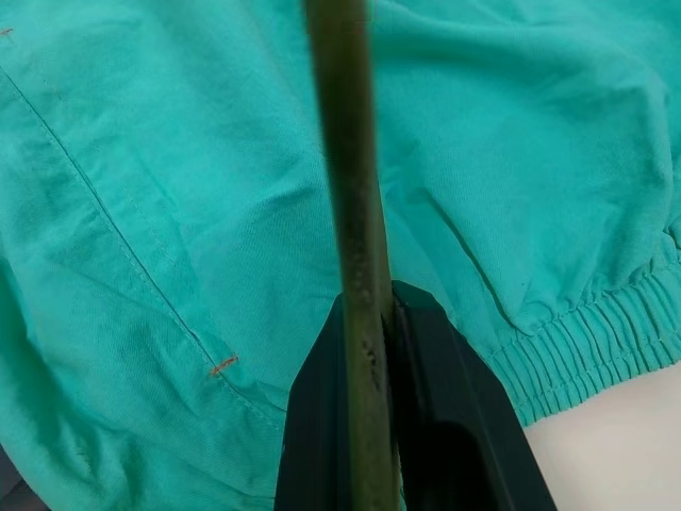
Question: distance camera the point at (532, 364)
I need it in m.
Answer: 0.121 m

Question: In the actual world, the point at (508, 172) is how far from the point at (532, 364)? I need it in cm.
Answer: 5.8 cm

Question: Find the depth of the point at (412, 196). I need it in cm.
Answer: 13.0 cm

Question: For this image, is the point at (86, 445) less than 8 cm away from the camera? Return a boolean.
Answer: false

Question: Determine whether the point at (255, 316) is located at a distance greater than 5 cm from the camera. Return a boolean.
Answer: true

